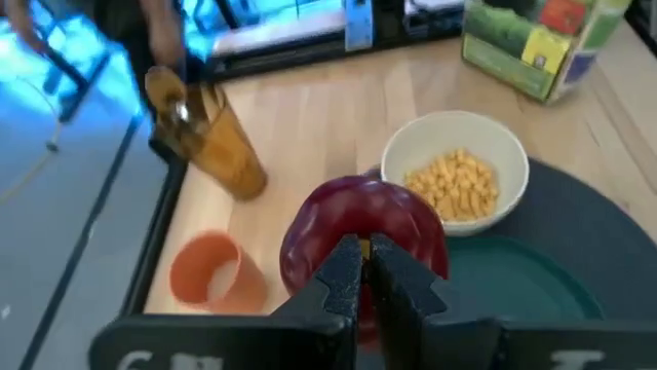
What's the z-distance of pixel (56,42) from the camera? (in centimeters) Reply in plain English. I'd estimate 312.9cm.
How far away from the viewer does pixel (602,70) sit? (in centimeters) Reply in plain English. Maybe 46.8cm.
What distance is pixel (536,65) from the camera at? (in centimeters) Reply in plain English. I'd say 43.2cm.
